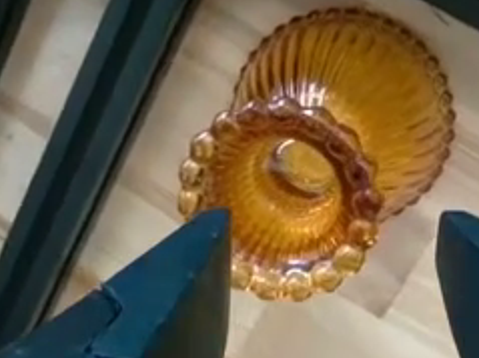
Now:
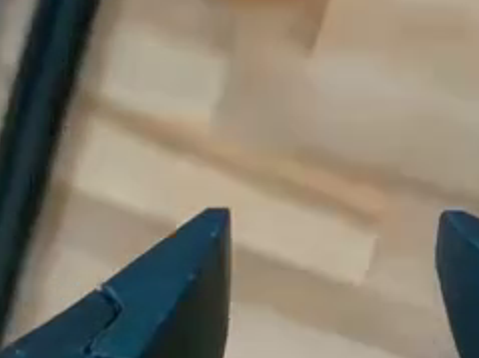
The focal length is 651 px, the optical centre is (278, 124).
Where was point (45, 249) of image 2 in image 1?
out of view
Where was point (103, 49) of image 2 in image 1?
[112, 228]
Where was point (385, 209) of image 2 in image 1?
out of view
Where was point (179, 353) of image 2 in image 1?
on the gripper
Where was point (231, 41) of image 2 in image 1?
hidden
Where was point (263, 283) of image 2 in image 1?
out of view
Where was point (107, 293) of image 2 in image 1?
on the gripper
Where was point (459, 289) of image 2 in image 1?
on the gripper
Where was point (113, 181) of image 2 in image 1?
out of view
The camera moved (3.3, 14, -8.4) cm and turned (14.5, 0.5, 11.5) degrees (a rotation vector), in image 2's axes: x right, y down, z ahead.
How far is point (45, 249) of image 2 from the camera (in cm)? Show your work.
Same point in image 1: out of view, so can't triangulate
Depth ≈ 30.2 cm
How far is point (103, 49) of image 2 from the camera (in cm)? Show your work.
Same point in image 1: (112, 228)
Lens distortion: small
Without the rotation = (112, 228) rotated by (-14.5, -0.5, -11.5) degrees = (135, 443)
Disparity in y = 443 - 49 = 394 px
Pixels from centre = 443 - 124 = 319 px
Depth = (focal length · move down - pixels from centre · move ahead) / disparity = (651 · 14 - 319 · (-8.4)) / 394 = (9114 - (-2679.6)) / 394 = 11793.6 / 394 = 29.9 cm
